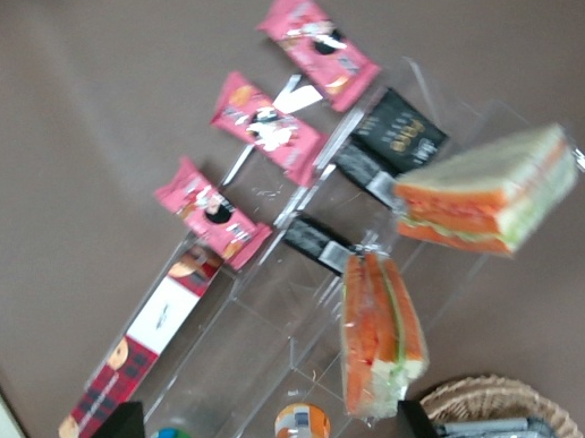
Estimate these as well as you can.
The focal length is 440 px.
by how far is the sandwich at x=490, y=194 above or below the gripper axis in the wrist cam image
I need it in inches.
3.0 in up in the wrist view.

